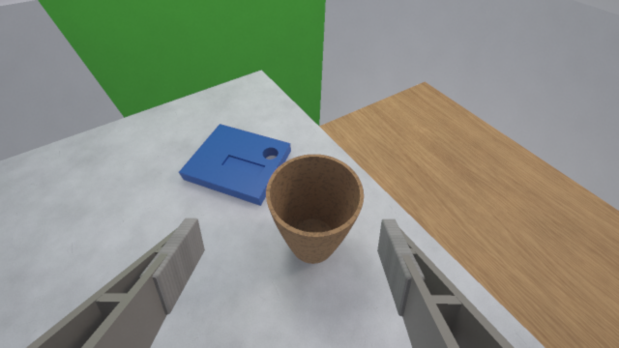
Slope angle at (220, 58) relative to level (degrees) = 90
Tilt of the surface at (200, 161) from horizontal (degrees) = 0
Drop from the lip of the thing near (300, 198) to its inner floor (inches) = 4
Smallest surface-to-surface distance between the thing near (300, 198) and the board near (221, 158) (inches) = 2
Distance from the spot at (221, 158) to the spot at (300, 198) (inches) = 5
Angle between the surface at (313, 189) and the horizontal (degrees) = 82
